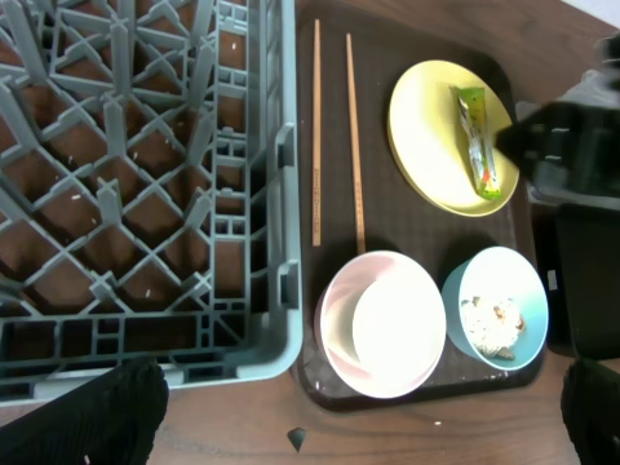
[request] Quick check: fingertips to the dark brown serving tray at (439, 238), along the approach axis, how far?
[reply] 334mm.
[request] Verify: TCP axis passes within 13mm of the chopstick at (350, 71). Return a boolean.
[reply] False
[request] how far ahead along the gripper direction is the chopstick at (350, 71)
[reply] 399mm.
[request] Do we move right or left to line up with the dark brown serving tray?
[reply] Right.
